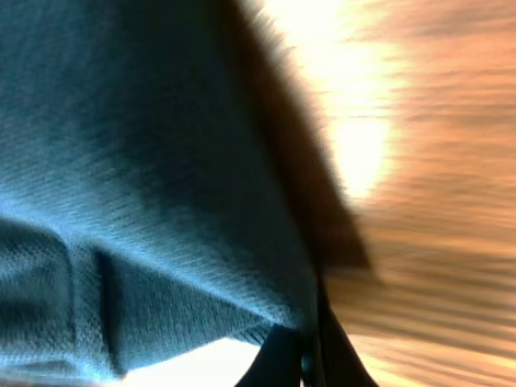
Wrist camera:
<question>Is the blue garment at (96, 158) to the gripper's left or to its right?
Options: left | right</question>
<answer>left</answer>
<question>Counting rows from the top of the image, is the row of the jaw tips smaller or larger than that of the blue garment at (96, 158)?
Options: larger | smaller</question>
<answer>larger</answer>
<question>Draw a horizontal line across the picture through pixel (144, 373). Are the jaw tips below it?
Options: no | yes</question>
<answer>no</answer>
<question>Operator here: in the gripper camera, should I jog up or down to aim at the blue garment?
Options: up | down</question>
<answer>up</answer>
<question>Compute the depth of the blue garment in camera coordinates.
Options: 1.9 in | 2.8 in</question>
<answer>2.8 in</answer>
